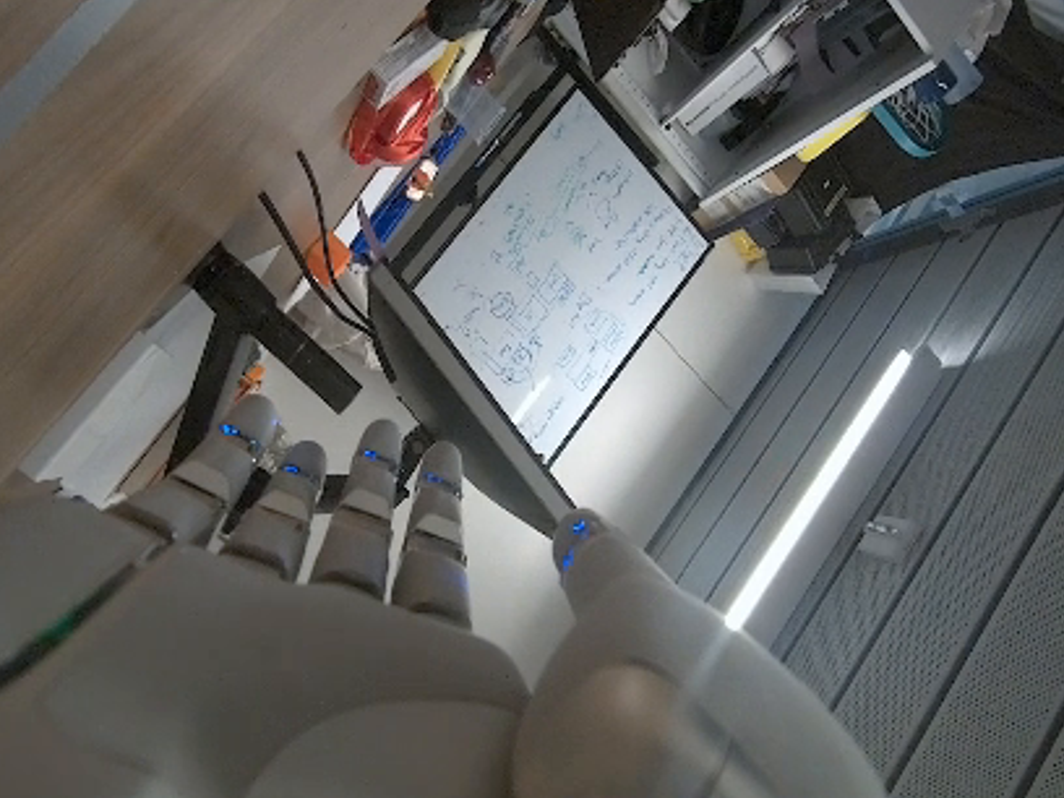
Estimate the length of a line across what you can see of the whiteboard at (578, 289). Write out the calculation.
Actual size ≈ 74.2 cm
Opposite edges: (480, 210), (640, 340)
Size in pixels = √((640 − 480)² + (340 − 210)²) = 206 px
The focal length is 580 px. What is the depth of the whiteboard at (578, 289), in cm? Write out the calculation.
Depth = focal length × actual size / size in pixels = 580 × 74.2 / 206 = 208.9 cm
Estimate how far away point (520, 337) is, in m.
2.07
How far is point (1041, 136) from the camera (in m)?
1.71
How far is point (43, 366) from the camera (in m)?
0.36
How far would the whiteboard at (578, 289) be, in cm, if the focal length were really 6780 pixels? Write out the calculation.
Depth = focal length × actual size / size in pixels = 6780 × 74.2 / 206 = 2442.1 cm
